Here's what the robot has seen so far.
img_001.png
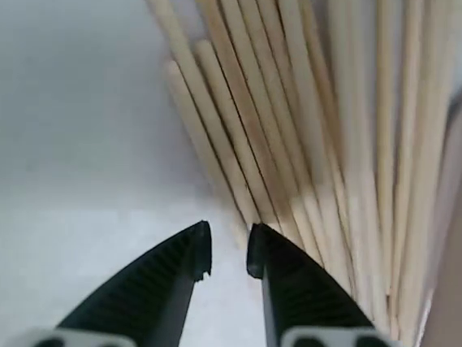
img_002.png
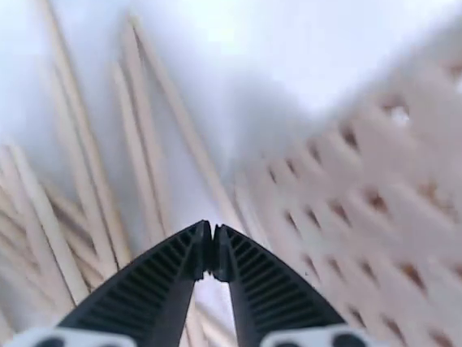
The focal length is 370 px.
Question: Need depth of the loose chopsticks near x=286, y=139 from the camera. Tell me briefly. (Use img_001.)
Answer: The loose chopsticks near x=286, y=139 sits about 138 millimetres away.

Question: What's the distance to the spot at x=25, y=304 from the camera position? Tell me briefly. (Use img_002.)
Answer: About 141 millimetres from the camera.

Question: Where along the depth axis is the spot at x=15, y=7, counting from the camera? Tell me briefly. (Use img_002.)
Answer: That's 155 millimetres.

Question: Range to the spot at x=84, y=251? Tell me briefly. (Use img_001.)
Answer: Depth: 139 millimetres.

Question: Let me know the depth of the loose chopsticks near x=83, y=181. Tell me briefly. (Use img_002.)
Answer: 152 millimetres.

